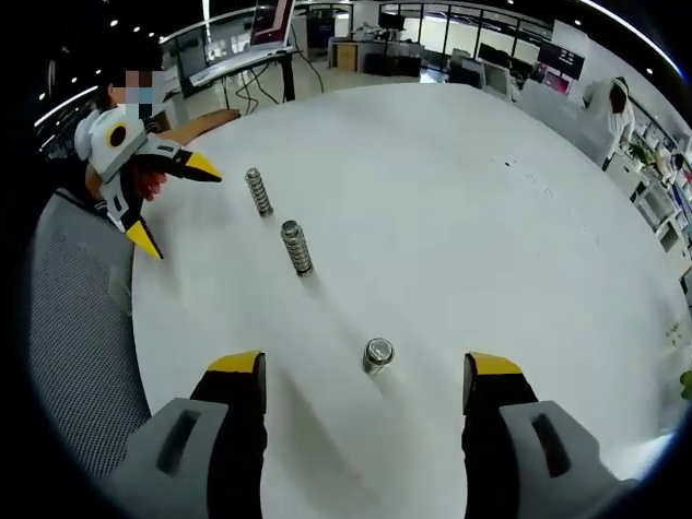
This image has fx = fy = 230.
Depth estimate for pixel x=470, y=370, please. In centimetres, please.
7.3
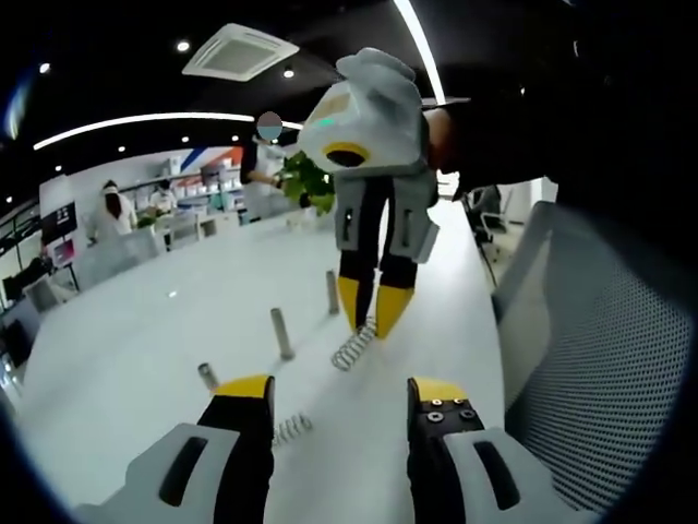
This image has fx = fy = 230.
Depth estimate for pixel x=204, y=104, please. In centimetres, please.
252.0
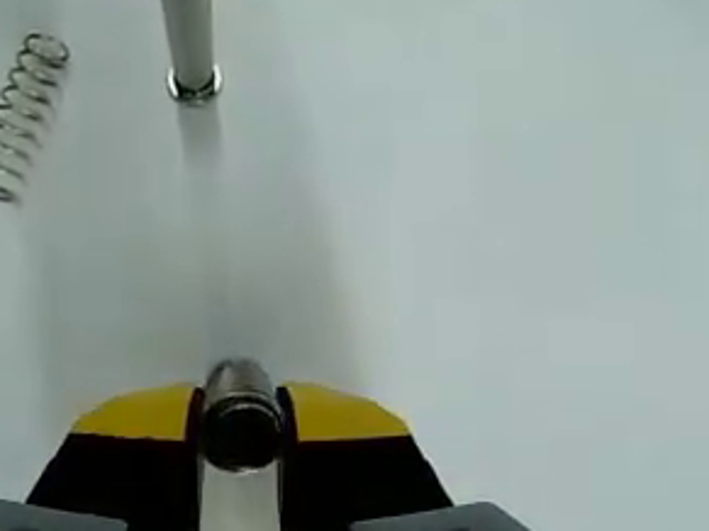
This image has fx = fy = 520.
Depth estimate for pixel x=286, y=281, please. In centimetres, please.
14.1
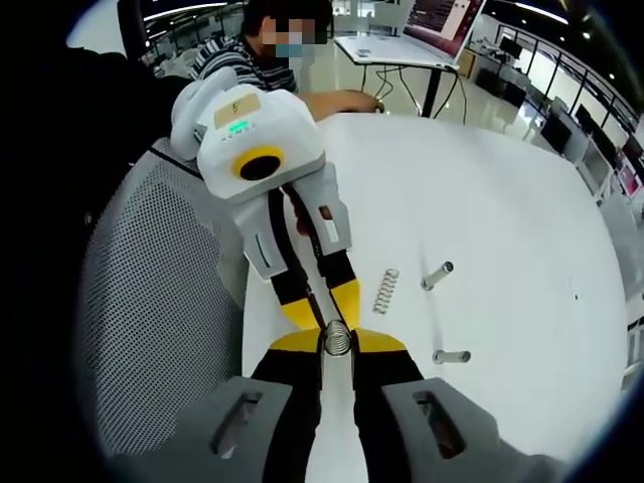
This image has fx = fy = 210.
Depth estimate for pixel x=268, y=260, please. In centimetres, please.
14.8
